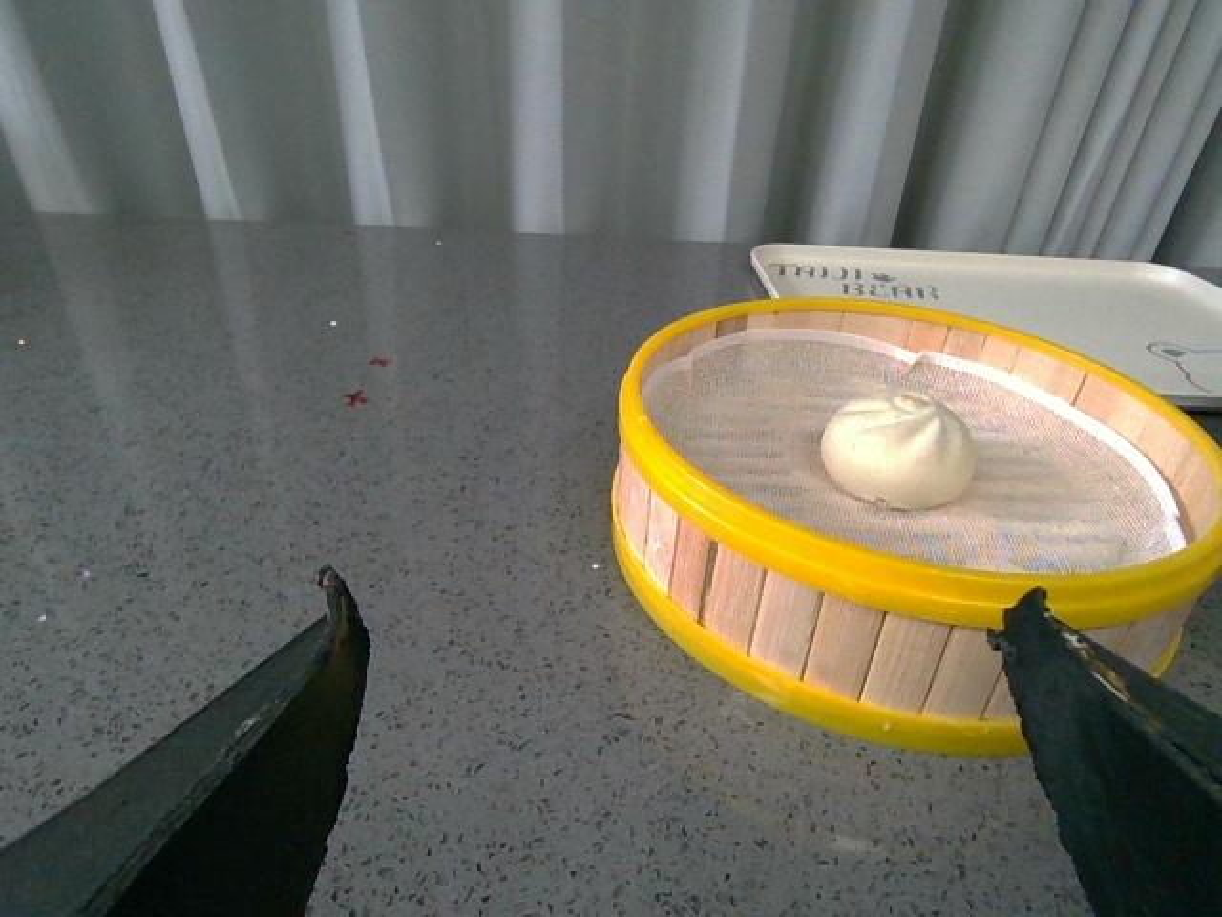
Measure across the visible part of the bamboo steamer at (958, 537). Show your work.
Real size ~ 18.6 cm
Edge pixels: (620, 465), (1204, 590)
Apparent size = sqrt((1204 - 620)**2 + (590 - 465)**2) = 597 px
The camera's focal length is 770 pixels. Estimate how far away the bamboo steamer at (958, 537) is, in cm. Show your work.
Distance = focal length * real size / apparent size = 770 * 18.6 / 597 = 24.0 cm
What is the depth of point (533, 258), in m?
0.668
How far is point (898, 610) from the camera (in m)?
0.210
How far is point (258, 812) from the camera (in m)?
0.074
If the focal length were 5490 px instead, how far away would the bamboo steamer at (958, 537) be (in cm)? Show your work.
Distance = focal length * real size / apparent size = 5490 * 18.6 / 597 = 171.0 cm
